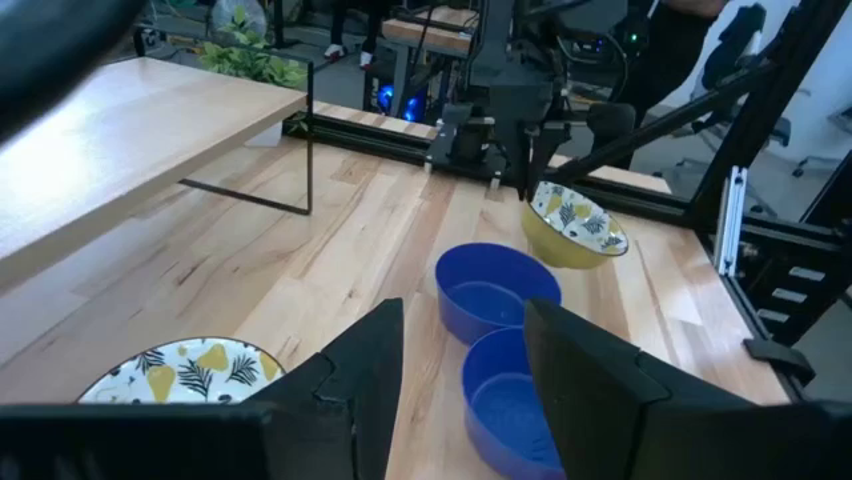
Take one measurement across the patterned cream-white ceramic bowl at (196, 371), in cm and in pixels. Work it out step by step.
Real span ≈ 10.2 cm
Edges: (109, 370), (282, 370)
Span in the image = 282 − 109 = 173 px
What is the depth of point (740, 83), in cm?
54.6
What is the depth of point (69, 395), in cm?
30.1
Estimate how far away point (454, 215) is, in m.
0.592
